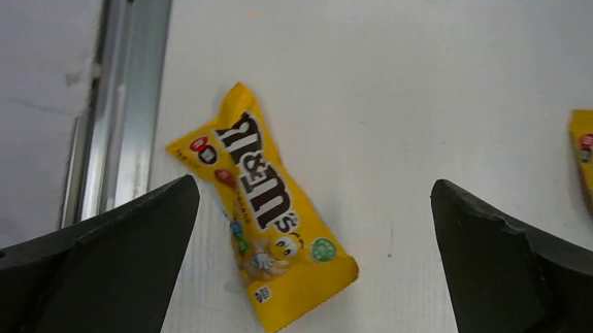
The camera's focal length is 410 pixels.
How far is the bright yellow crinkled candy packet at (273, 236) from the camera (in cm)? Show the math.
True size: about 12.8 cm
Endpoints: (205, 125), (316, 305)
Size in the image = sqrt((316 - 205)^2 + (305 - 125)^2) = 211 px
Distance = focal length * true size / size in the image = 410 * 12.8 / 211 = 24.9 cm
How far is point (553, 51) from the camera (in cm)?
30.8
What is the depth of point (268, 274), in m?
0.238
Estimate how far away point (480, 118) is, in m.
0.289
